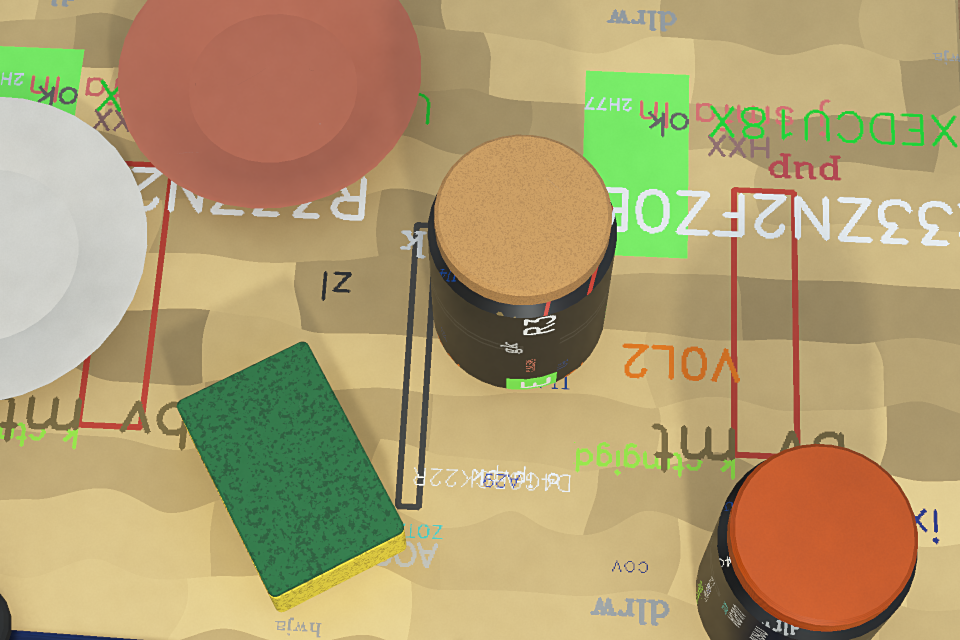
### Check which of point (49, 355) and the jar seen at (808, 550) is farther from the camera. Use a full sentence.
Looking at point (49, 355) and the jar seen at (808, 550), the one further back is point (49, 355).

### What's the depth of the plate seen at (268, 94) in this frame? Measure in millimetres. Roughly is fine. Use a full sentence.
The photo places the plate seen at (268, 94) at a depth of 1032 mm.

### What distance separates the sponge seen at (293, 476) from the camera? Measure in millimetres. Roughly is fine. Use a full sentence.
Along the camera's viewing axis, the sponge seen at (293, 476) is 916 mm out.

